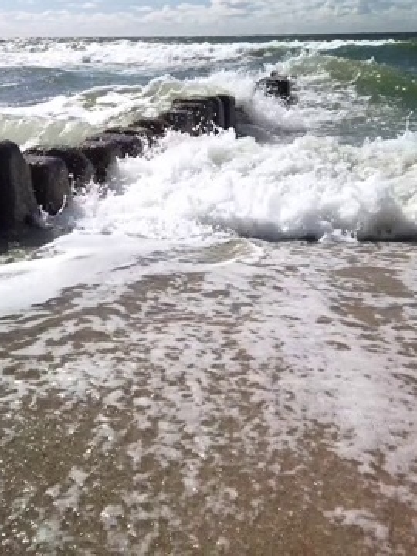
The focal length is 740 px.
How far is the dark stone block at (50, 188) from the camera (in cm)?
479.7
